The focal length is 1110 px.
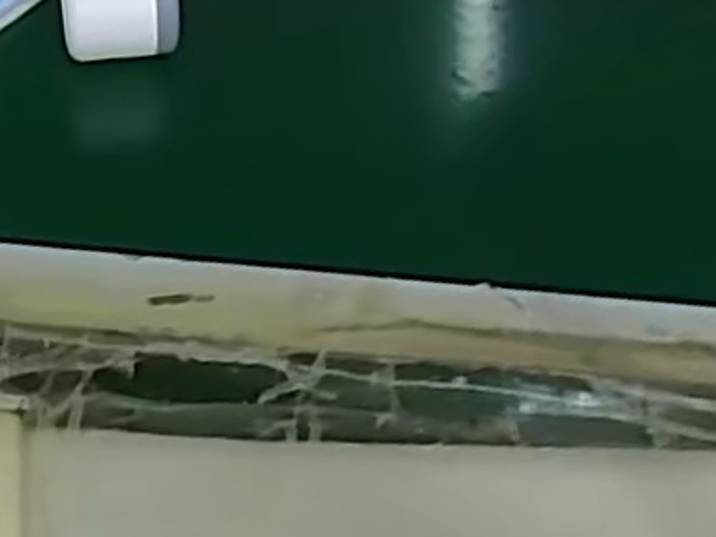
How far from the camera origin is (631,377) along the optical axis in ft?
1.588

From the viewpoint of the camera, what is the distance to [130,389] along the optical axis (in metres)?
0.439

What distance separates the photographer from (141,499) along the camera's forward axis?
0.409 meters

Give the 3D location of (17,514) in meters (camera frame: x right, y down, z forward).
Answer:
(-0.125, 0.091, 0.395)

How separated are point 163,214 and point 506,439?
0.523 metres

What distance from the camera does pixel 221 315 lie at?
471mm

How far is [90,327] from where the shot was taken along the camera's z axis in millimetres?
454

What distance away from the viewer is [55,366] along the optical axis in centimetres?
43.9

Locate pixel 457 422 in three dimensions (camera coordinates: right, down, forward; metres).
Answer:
(0.038, 0.062, 0.459)

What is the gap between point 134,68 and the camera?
57.5cm

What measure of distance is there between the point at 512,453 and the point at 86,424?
169mm

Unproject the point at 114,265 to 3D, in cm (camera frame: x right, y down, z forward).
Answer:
(-10.6, -0.1, 47.7)

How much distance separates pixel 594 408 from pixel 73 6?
29.4 centimetres

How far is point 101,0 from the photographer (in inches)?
20.48

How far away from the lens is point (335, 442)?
0.442 metres

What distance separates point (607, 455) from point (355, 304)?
0.380ft
